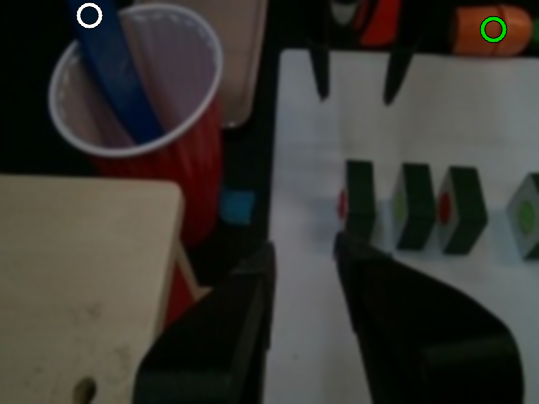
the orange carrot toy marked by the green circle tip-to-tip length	7.1 centimetres
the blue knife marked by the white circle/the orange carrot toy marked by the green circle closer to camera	the blue knife
